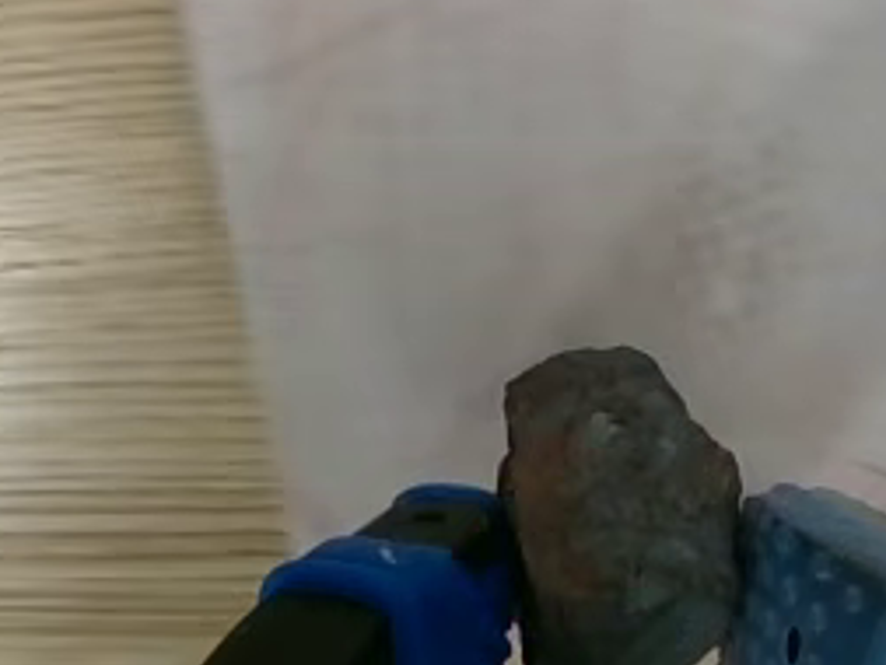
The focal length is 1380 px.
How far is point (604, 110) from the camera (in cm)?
10.7
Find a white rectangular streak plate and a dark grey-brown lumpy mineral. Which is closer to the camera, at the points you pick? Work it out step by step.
White rectangular streak plate: at (628, 54), depth: about 10.4 cm
Dark grey-brown lumpy mineral: at (618, 537), depth: about 12.8 cm
Compare the depths: 10.4 < 12.8
Closer: white rectangular streak plate
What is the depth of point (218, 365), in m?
0.136
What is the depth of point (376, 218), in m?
0.114
